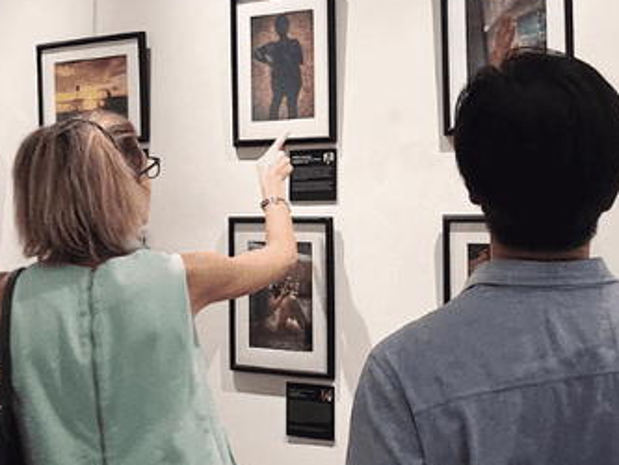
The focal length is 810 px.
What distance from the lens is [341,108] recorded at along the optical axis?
2.24m

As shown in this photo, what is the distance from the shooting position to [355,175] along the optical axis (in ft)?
7.30

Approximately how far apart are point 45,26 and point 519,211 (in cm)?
228

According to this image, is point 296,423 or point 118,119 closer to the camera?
point 118,119

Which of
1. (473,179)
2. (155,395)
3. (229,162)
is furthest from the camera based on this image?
(229,162)

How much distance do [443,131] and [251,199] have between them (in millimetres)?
629

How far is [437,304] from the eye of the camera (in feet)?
6.98

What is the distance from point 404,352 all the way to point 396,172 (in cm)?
127

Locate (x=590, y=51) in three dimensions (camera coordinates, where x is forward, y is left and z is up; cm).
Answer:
(191, -68, 44)

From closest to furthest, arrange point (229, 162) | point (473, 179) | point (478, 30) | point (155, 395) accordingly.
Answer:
point (473, 179)
point (155, 395)
point (478, 30)
point (229, 162)

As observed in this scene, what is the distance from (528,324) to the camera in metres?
0.91

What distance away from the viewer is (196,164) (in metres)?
2.48

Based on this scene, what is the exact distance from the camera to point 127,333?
156 cm

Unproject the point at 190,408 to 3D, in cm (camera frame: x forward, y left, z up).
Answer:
(163, 23, -35)

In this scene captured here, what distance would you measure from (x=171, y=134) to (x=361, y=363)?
3.02 ft

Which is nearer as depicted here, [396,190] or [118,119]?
[118,119]

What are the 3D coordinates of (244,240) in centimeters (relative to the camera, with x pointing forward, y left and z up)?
(238, 19, -2)

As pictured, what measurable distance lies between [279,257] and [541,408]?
1.14 metres

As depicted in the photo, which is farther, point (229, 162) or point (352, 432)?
point (229, 162)

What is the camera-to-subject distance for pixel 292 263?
2017 millimetres

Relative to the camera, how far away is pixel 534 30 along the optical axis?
196cm

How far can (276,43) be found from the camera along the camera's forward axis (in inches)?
91.2

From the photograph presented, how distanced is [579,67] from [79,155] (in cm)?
102
